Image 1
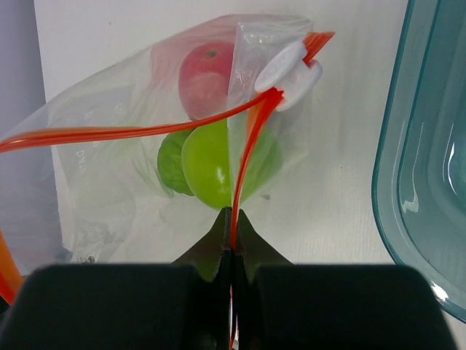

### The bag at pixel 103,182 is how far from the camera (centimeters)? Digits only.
48.0

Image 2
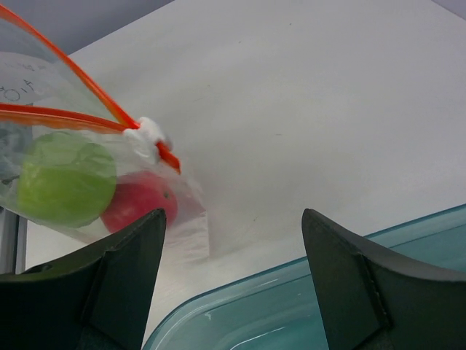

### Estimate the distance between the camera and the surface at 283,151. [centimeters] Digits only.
36.9

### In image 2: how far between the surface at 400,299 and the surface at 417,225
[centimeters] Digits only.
17.8

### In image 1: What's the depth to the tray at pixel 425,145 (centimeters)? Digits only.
22.0

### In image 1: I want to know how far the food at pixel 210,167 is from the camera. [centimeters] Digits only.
20.1

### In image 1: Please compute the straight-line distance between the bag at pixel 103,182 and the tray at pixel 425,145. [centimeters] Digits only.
45.6

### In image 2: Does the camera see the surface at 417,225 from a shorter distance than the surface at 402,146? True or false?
true

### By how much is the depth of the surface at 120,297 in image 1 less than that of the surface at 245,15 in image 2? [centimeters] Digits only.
50.4

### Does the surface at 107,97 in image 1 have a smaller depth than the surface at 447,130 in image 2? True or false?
false

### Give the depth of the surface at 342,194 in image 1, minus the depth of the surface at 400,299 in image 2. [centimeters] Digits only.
20.2

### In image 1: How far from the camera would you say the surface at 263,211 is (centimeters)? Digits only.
31.5

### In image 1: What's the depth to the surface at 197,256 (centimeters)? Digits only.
8.5

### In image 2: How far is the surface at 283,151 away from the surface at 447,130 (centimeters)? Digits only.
18.8

